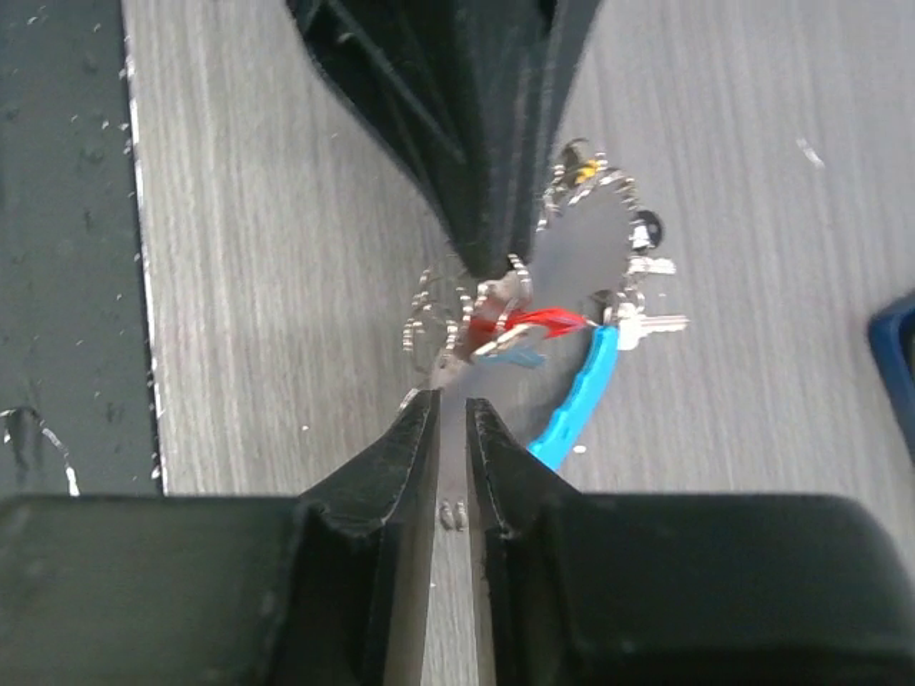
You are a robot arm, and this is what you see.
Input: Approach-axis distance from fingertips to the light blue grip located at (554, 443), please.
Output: Around 5.2 centimeters.
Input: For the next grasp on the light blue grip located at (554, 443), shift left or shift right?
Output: Right.
